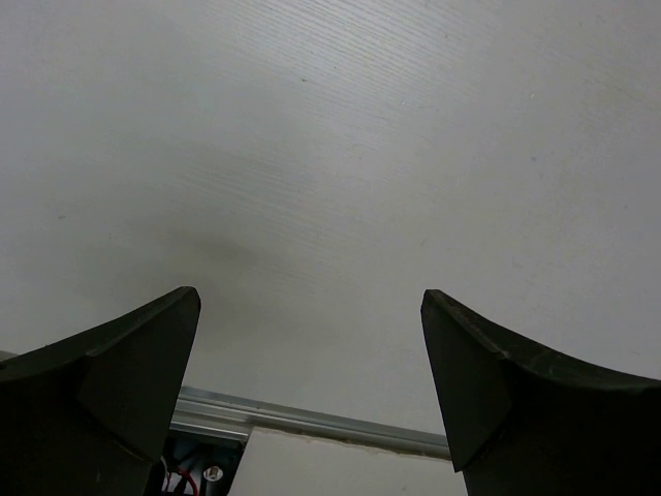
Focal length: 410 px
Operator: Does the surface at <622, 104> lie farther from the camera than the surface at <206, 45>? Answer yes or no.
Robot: Yes
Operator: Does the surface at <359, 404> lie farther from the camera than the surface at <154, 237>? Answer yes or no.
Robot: Yes
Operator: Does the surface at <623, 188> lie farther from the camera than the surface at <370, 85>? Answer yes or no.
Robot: Yes
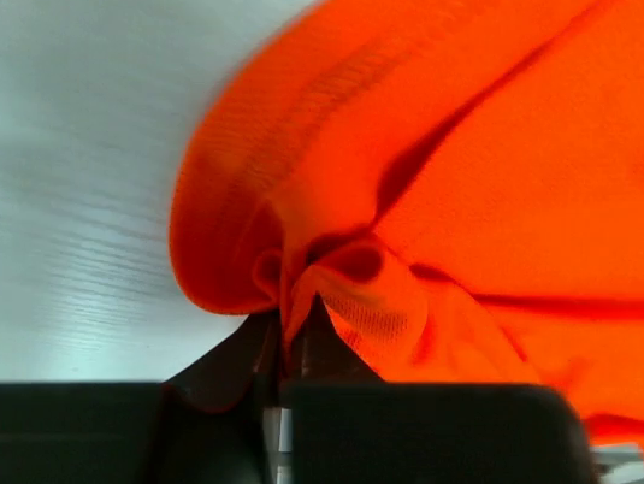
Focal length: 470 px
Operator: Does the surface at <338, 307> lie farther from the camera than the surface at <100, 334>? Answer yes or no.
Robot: No
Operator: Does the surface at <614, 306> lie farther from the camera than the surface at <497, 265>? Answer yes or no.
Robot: Yes
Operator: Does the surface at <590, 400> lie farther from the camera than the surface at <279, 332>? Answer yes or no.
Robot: Yes
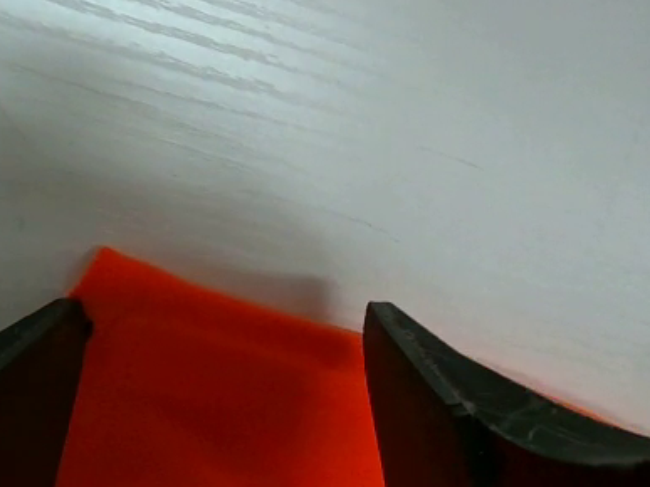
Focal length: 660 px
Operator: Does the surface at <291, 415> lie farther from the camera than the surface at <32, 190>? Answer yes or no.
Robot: Yes
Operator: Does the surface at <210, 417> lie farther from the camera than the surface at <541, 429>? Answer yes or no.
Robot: Yes
